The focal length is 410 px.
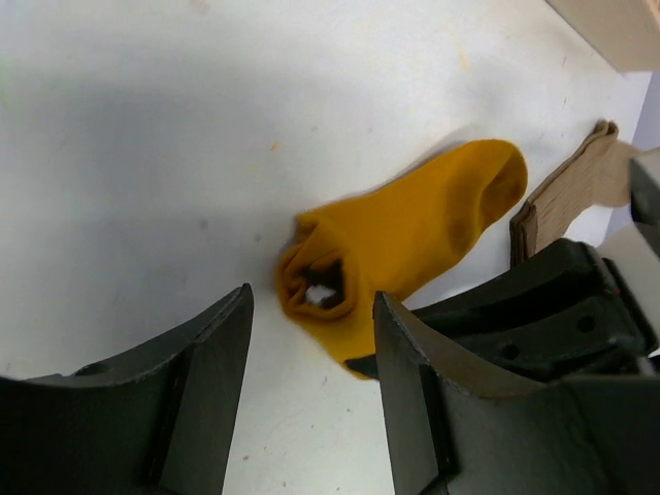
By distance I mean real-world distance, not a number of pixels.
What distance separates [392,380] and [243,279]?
8.9 centimetres

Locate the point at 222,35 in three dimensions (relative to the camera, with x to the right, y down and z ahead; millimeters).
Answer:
(-37, -76, 141)

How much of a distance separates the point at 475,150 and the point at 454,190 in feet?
0.091

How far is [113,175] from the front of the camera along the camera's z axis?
13.0cm

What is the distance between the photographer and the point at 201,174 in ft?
0.492

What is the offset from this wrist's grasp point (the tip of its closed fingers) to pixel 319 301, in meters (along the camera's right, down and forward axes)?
(0.002, 0.006, 0.034)

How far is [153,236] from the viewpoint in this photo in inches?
5.67

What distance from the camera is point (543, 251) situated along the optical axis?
0.198 meters

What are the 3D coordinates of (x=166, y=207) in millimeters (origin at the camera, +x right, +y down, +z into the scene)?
(-58, -15, 145)

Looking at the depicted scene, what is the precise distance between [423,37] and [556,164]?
0.774 ft

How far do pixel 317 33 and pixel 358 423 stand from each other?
230 millimetres

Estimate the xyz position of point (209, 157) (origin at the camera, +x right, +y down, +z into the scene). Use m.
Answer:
(-0.044, -0.035, 0.150)

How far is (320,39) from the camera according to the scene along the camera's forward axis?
0.553 ft

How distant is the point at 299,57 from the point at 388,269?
0.395 ft

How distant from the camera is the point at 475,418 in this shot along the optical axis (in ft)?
0.157

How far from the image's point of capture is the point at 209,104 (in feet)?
0.476

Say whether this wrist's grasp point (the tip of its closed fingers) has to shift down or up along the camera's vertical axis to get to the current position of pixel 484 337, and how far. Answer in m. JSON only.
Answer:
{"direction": "down", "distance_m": 0.024}

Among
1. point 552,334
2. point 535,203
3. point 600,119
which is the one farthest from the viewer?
point 600,119

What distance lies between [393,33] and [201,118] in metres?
0.109

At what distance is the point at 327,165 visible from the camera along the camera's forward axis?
190mm

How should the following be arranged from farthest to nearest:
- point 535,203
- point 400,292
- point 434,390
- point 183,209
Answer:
point 535,203 → point 400,292 → point 183,209 → point 434,390

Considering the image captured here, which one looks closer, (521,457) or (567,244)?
(521,457)

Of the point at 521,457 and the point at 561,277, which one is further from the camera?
the point at 561,277

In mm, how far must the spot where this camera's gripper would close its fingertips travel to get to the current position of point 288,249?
44

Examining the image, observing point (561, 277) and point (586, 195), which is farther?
point (586, 195)

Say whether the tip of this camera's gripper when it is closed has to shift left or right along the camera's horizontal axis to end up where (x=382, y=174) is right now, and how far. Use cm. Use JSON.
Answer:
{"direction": "right", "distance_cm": 3.5}

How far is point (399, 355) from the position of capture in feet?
0.319
